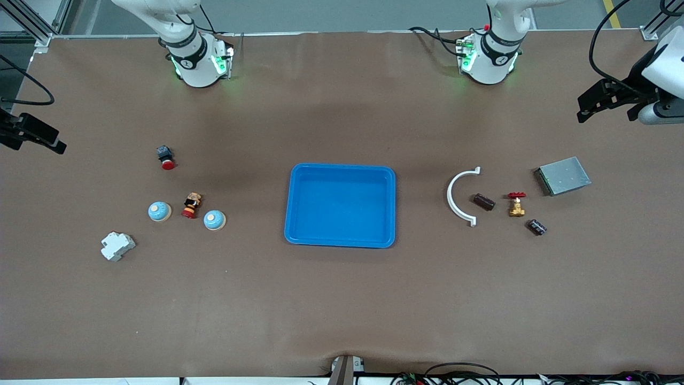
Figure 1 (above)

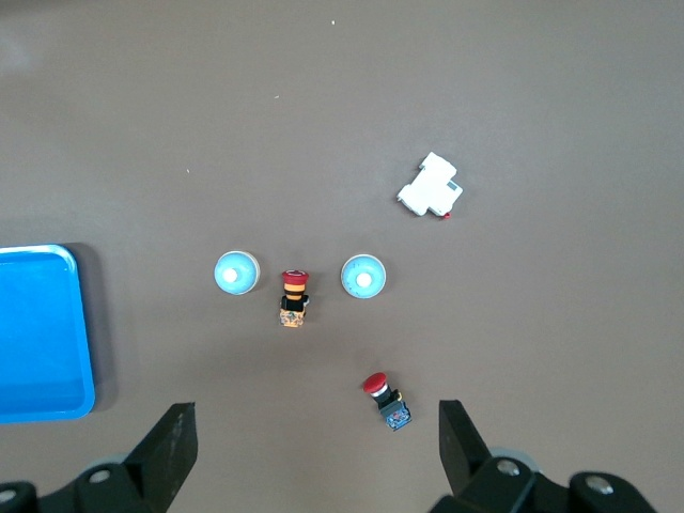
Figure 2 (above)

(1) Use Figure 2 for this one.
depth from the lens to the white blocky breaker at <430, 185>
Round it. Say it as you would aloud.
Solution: twenty-two inches
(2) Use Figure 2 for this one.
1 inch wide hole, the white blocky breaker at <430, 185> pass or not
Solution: no
